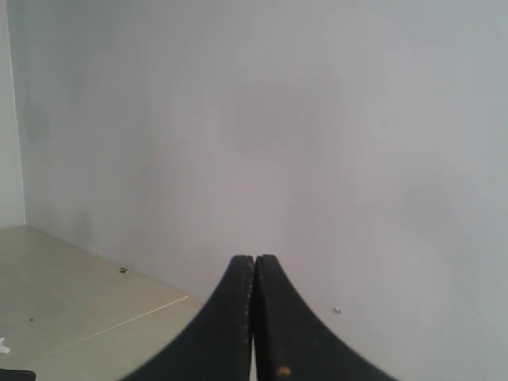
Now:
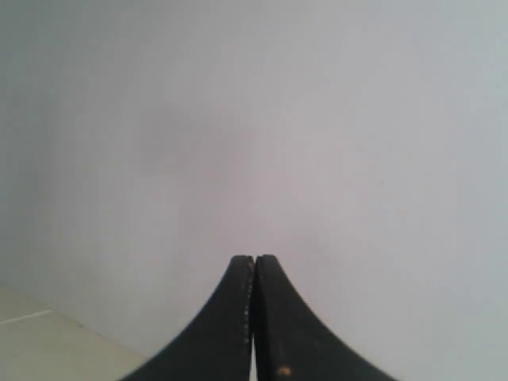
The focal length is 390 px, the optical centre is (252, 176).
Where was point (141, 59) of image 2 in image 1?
[207, 36]
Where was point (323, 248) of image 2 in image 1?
[442, 206]
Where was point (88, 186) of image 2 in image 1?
[184, 174]
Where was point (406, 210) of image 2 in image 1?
out of view
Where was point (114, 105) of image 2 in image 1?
[191, 89]
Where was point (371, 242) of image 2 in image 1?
[506, 192]
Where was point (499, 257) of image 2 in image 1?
out of view
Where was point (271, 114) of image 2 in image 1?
[355, 63]
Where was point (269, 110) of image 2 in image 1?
[352, 59]
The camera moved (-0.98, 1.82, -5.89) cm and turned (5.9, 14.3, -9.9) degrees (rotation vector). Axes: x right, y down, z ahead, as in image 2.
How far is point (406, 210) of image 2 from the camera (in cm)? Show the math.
Match in image 1: out of view, so can't triangulate
Estimated depth ≈ 64.6 cm
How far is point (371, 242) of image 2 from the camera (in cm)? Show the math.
Match in image 1: (506, 192)
Lens distortion: small
Corrected for the turn = (506, 192) rotated by (-5.9, -14.3, 9.9) degrees = (378, 260)
Disparity in y = 260 − 242 = 18 px
Pixels from centre = 260 − 176 = 84 px
Depth = (focal length × move down − pixels from centre × move ahead) ÷ disparity = (390 × 1.82 − 84 × (-5.89)) ÷ 18 = (709.8 − (-494.76)) ÷ 18 = 1204.56 ÷ 18 = 66.9 cm
